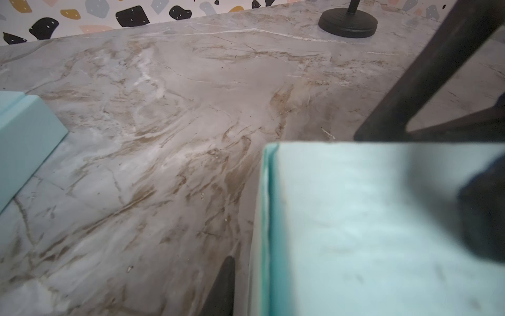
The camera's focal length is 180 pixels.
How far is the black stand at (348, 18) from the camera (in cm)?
35.4
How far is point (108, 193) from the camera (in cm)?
14.7
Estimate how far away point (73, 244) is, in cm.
12.5
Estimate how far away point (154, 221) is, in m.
0.136
